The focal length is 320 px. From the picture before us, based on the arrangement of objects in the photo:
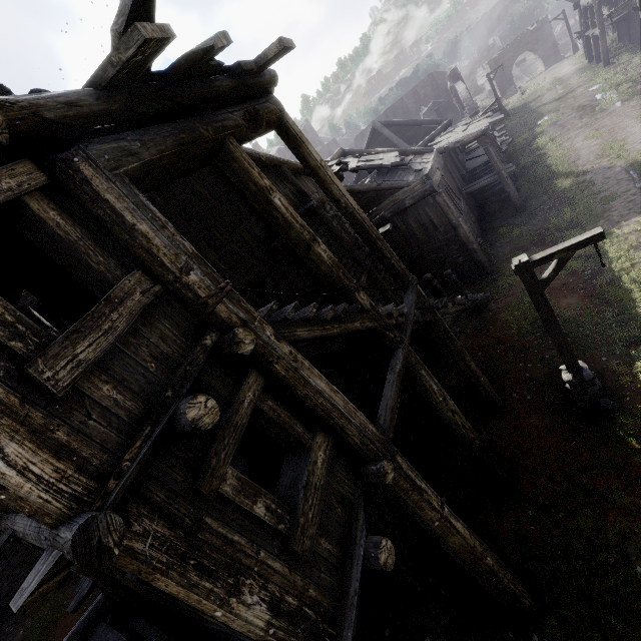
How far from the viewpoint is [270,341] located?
12.8 feet

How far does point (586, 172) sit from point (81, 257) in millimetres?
21696

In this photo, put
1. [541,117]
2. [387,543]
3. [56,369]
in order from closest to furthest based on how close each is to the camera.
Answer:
[56,369]
[387,543]
[541,117]

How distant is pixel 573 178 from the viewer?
54.4 feet

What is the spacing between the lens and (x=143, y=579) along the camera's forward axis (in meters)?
2.49

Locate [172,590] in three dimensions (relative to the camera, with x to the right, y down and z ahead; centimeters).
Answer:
(-118, 215, 256)

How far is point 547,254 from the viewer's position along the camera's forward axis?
6422mm

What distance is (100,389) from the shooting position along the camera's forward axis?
2.69 meters

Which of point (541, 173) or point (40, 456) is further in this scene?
point (541, 173)

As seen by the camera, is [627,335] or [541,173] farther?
[541,173]

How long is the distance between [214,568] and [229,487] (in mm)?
618

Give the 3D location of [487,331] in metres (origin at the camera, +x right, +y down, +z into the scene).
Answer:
(6.56, 0.41, 12.62)

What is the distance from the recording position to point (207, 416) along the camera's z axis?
9.27 ft

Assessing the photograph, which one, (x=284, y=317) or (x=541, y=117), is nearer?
(x=284, y=317)

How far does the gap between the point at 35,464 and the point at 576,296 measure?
14360mm

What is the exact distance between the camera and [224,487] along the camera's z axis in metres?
3.05

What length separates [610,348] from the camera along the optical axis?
29.6 ft

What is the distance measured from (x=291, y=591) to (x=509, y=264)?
51.8ft

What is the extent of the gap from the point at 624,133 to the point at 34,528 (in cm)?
2548

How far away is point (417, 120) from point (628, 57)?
16149mm

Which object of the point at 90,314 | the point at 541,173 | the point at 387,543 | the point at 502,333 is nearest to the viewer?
the point at 90,314

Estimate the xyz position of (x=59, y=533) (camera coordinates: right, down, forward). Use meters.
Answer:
(-1.75, 1.43, 2.15)

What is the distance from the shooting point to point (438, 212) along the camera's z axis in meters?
14.6
